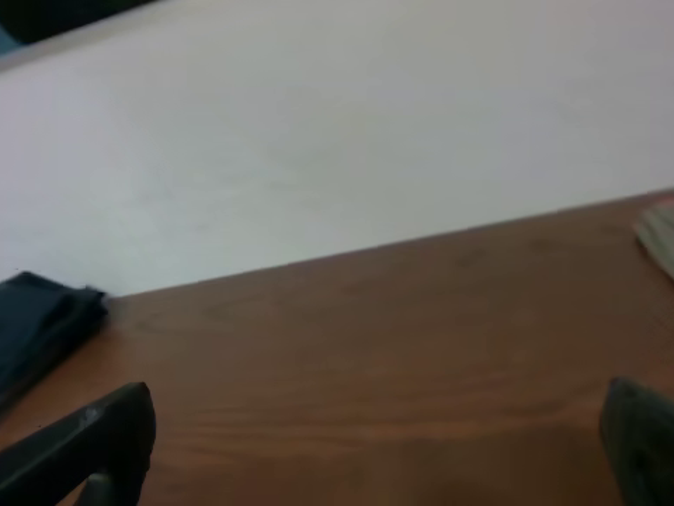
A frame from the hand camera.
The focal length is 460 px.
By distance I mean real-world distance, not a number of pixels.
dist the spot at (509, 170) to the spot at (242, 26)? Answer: That's roughly 0.359 m.
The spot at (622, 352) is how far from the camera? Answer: It's about 0.335 m away.
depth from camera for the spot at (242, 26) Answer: It's roughly 0.531 m from the lens.
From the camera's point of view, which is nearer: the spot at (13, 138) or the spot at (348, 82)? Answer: The spot at (348, 82) is nearer.
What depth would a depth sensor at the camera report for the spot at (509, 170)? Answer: I'd estimate 0.549 m.
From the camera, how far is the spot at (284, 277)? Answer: Estimated at 0.642 m.
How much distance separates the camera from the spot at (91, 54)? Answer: Approximately 0.580 m.
